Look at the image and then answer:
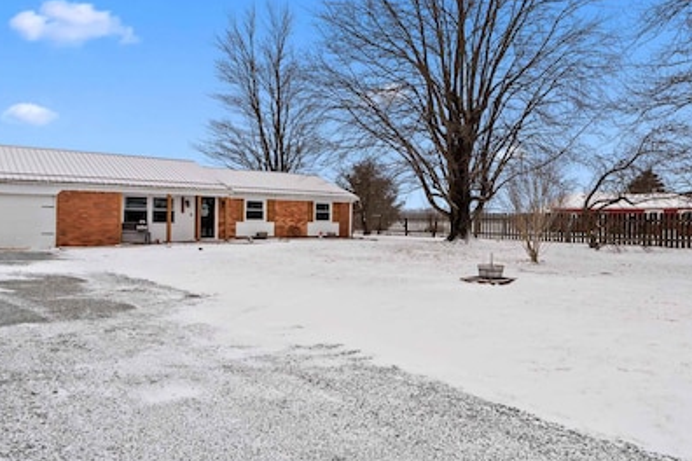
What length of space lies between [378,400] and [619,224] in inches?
756

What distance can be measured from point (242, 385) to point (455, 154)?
55.3ft

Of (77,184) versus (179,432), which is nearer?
(179,432)

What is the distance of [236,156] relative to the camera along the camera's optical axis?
41304 mm

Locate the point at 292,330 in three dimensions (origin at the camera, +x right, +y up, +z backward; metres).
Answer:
(-0.54, -1.08, -6.31)

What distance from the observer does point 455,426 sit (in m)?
3.37

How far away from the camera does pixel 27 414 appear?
378 centimetres

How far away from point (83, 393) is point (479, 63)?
18817 millimetres

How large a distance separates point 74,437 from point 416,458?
188 centimetres

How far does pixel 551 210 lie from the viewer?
14.9m

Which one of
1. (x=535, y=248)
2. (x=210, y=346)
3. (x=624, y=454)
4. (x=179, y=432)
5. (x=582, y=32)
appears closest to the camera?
(x=624, y=454)

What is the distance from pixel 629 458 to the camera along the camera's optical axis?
282 cm

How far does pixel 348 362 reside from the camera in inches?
196

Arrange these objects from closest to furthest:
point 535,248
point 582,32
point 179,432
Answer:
point 179,432
point 535,248
point 582,32

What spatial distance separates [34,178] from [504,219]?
18576mm

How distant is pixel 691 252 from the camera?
55.7ft

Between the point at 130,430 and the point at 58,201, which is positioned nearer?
the point at 130,430

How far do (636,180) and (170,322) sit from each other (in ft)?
51.6

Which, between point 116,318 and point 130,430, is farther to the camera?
point 116,318

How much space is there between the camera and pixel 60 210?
21784mm

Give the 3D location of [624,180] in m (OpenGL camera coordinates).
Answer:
(9.67, 1.73, -18.62)

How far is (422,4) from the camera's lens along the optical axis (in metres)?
19.8

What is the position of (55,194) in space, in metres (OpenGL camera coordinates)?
(-10.07, 1.29, -21.64)
